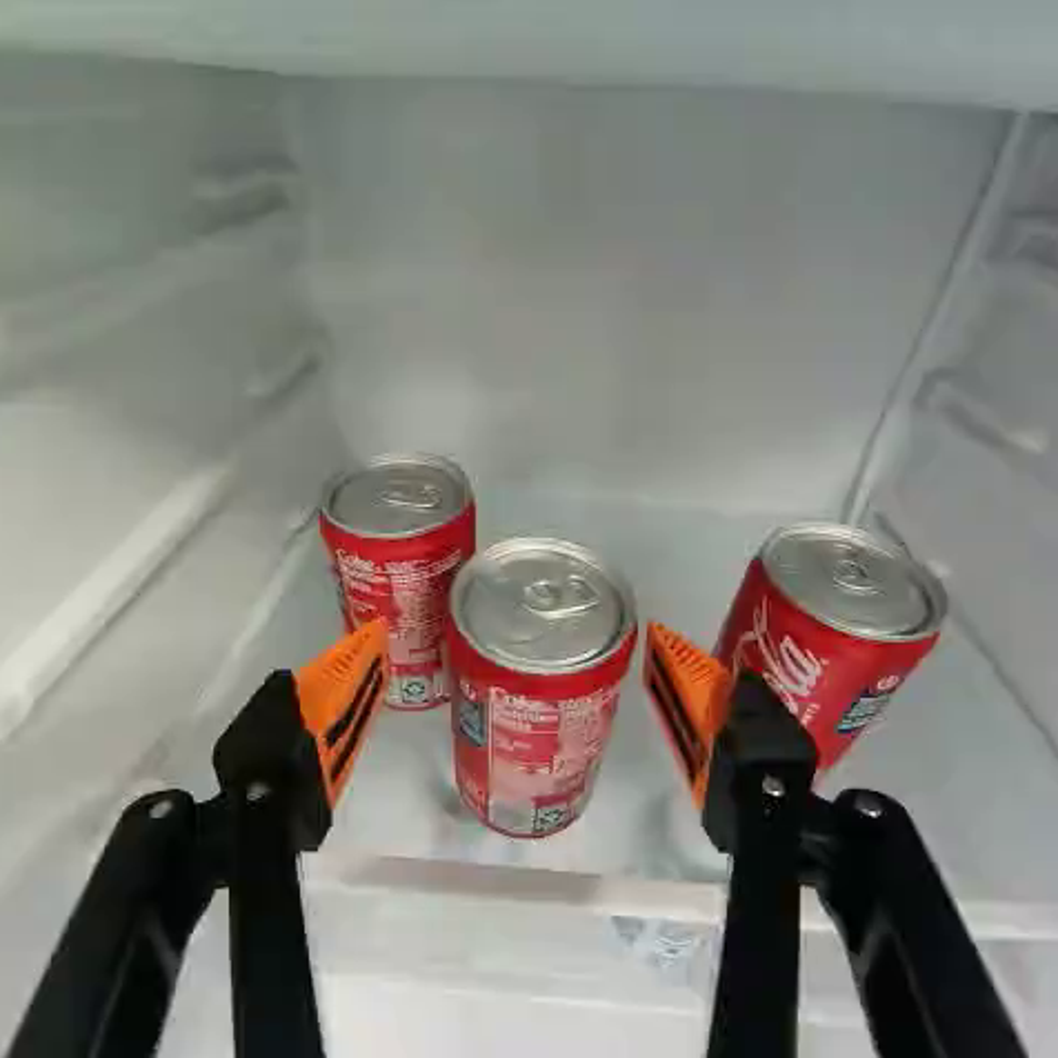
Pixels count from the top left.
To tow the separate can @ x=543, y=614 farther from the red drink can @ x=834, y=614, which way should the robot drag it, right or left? Left
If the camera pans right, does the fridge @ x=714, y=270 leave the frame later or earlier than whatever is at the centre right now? Later
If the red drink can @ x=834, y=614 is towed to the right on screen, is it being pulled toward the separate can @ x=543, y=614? No
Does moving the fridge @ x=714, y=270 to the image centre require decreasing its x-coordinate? Yes
